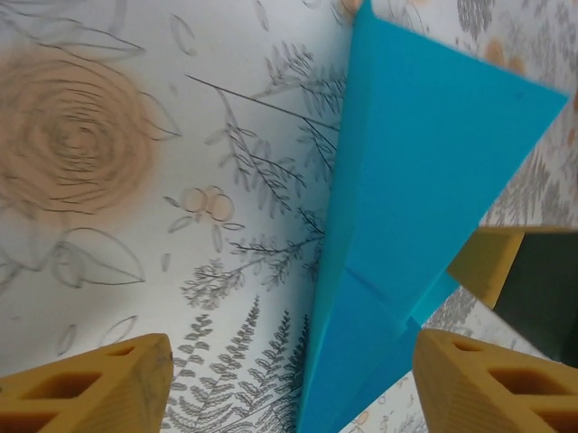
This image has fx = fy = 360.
pixel 396,317 depth estimate = 13.8 centimetres
depth at pixel 139,414 = 7.6 centimetres
direct distance pixel 139,414–pixel 377,193 = 9.8 centimetres
